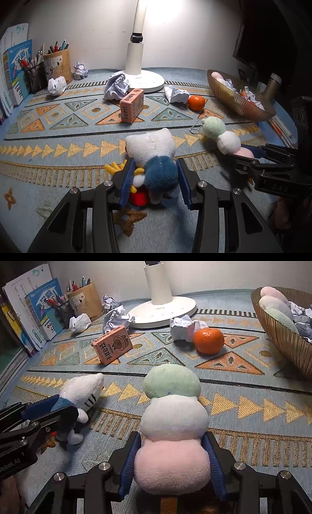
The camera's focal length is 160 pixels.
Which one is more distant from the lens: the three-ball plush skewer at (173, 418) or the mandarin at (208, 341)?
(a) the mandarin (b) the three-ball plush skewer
(a)
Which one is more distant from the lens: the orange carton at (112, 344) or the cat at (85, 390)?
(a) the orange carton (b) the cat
(a)
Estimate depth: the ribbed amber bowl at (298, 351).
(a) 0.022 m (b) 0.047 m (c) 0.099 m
(c)
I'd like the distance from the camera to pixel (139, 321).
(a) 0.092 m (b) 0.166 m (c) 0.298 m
(c)
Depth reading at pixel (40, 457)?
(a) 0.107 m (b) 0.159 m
(b)
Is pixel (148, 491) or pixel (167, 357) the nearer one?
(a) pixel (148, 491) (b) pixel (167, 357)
(a)
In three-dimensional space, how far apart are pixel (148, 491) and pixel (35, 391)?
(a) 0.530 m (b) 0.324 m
(b)
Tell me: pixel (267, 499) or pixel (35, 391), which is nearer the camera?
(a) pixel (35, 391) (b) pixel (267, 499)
(b)
